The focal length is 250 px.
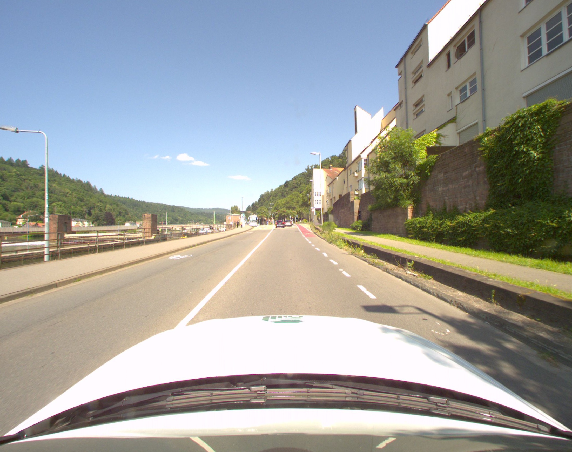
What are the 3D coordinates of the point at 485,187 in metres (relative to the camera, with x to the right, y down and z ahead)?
(8.33, -1.61, 10.73)

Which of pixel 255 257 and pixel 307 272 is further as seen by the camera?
pixel 255 257

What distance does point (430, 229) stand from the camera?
1278 centimetres

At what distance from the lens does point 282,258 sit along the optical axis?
10.4 metres

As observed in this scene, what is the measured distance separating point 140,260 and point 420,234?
1385 centimetres

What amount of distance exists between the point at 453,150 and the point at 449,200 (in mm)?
2413

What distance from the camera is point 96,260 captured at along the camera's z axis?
9892mm

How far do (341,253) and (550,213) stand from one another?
6919 mm

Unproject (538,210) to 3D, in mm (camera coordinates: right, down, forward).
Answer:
(7571, -456, 7798)

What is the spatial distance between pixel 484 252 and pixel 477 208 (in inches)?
135

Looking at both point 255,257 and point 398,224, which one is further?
point 398,224

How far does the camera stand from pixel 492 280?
4.67 m

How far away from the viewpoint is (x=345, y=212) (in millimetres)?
31709

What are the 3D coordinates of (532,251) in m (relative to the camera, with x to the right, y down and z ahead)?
(7.59, 0.79, 8.02)

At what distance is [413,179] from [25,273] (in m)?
17.6

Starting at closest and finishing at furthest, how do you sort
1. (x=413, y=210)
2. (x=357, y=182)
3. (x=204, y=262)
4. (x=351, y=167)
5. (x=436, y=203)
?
(x=204, y=262) → (x=436, y=203) → (x=413, y=210) → (x=357, y=182) → (x=351, y=167)

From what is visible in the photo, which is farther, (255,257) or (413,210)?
(413,210)

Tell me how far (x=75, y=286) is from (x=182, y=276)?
8.75 ft

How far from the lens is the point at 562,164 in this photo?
786 cm

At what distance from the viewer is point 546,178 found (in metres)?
8.29

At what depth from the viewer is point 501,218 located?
888 centimetres

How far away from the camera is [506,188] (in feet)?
31.1

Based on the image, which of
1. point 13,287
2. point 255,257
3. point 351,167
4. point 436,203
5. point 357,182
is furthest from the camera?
point 351,167
